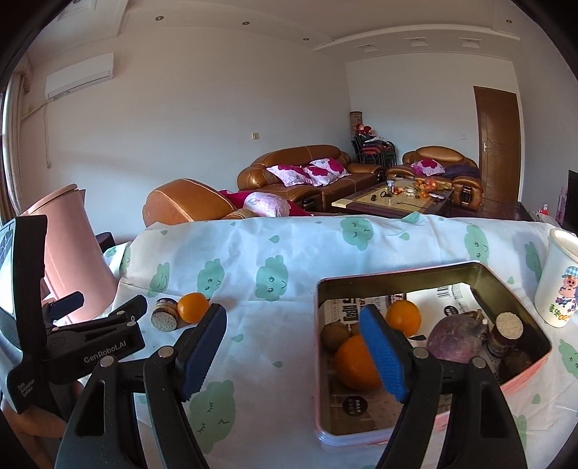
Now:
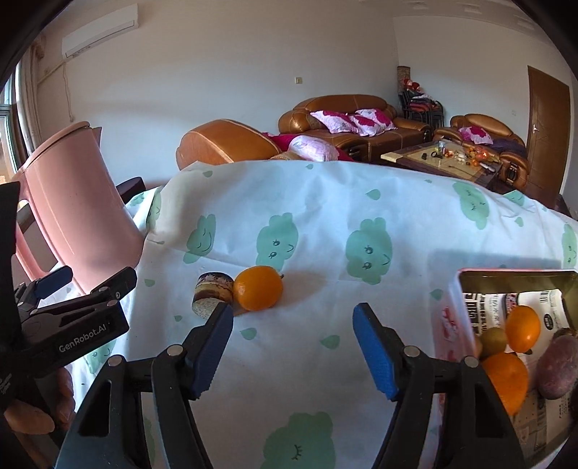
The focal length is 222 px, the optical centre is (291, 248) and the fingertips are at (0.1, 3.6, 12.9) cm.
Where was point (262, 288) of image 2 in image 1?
[194, 306]
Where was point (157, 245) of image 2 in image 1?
[128, 286]
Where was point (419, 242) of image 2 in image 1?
[310, 268]
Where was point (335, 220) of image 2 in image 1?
[248, 260]
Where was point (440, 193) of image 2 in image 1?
[326, 230]
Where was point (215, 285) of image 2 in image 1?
[165, 305]
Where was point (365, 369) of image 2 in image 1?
[260, 354]
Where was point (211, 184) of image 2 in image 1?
[166, 241]
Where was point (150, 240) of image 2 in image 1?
[122, 283]
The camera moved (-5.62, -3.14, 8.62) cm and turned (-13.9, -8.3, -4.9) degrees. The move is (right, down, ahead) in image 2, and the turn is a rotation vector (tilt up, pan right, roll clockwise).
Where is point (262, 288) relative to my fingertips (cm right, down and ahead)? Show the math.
Same point in image 1: (194, 306)
Lens distortion: too large to triangulate
Estimated depth ≈ 16.5 cm
Right of the camera = (x - centre x) * depth / focal length = (262 - 291) * 16.5 / 222 = -2.2 cm
Down from the camera = (y - centre y) * depth / focal length = (288 - 248) * 16.5 / 222 = 3.0 cm
From the fingertips = (right, down, depth) - fingertips = (-2.2, 3.0, 16.5) - (0.1, 3.6, 12.9) = (-2.3, -0.6, 3.6) cm
Would the fingertips close on that exact spot? no
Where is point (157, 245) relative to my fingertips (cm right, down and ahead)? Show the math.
Same point in image 1: (128, 286)
Lens distortion: too large to triangulate
Estimated depth ≈ 25.4 cm
Right of the camera ≈ -17.6 cm
Down from the camera ≈ -0.4 cm
From the fingertips = (right, down, depth) - fingertips = (-17.6, -0.4, 25.4) - (0.1, 3.6, 12.9) = (-17.7, -4.0, 12.5) cm
Would the fingertips close on that exact spot? no
